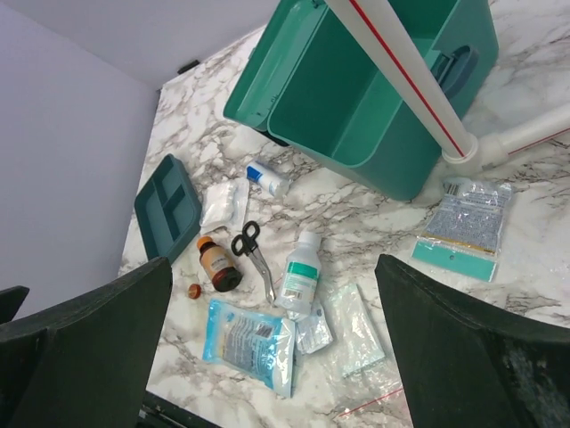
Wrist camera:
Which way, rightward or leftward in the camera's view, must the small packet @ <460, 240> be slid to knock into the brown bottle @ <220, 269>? Leftward
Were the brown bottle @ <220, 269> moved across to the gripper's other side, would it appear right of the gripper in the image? Yes
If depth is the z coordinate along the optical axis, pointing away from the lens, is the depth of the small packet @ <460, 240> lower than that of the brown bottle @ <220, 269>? Yes
